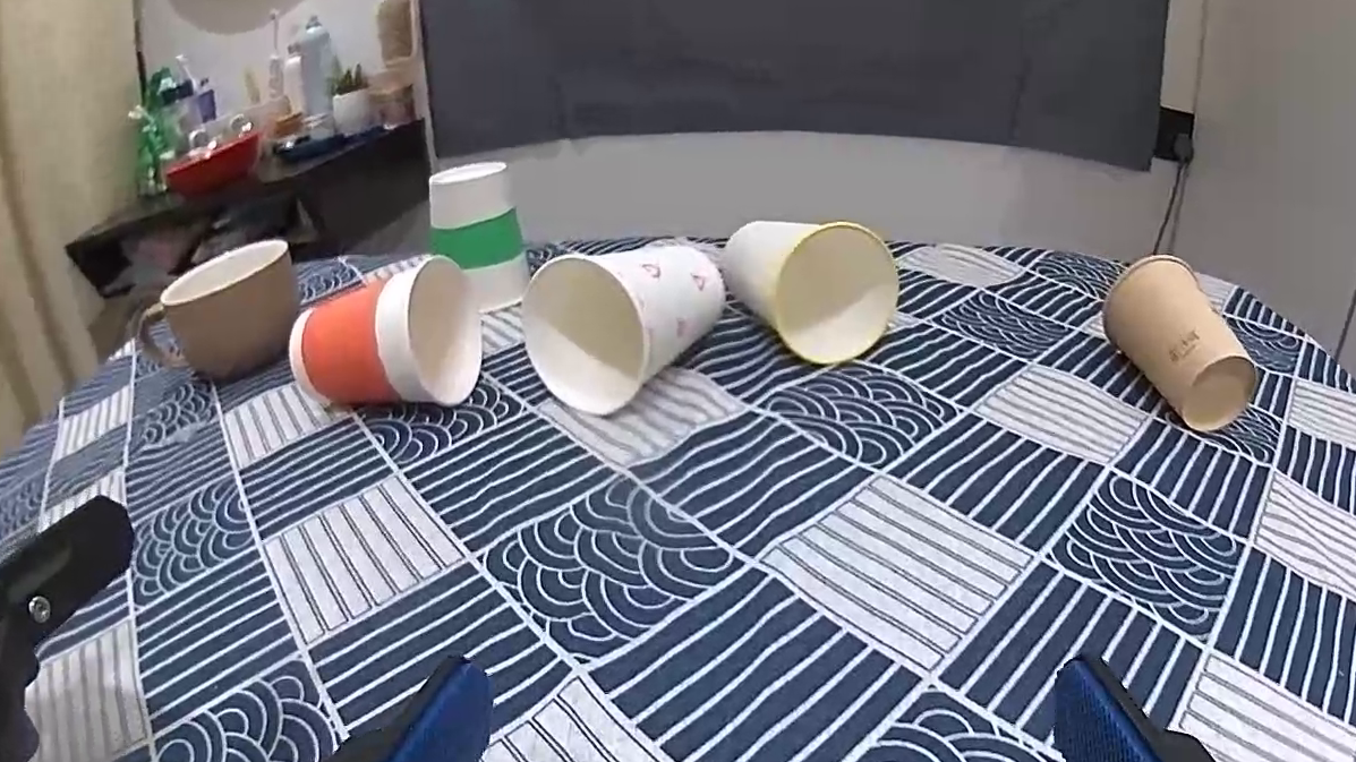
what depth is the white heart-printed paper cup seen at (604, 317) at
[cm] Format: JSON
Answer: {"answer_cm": 30.7}
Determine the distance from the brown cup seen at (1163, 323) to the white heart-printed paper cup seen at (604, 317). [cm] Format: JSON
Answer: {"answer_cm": 28.4}
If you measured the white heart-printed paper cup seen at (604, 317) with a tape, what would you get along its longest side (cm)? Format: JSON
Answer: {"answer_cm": 9.6}
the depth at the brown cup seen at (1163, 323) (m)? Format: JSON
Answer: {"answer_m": 0.319}
